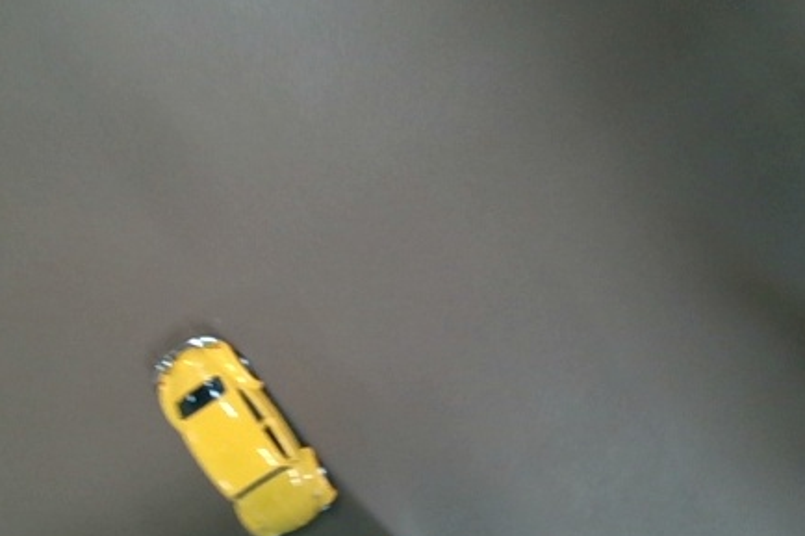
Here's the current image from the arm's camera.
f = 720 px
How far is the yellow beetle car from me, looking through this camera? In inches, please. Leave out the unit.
13.4

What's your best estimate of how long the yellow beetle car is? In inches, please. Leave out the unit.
4.1

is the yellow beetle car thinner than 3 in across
Yes

